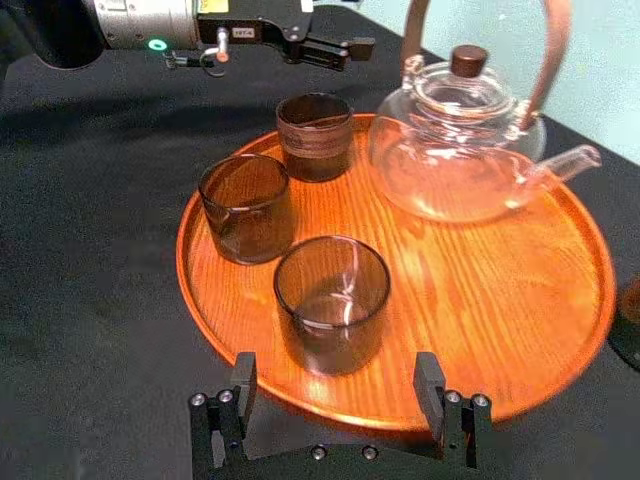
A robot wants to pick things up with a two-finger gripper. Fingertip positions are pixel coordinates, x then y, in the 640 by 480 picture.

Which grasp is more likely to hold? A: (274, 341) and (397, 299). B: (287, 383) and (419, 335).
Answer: A

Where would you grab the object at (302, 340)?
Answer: [[262, 307], [404, 303]]

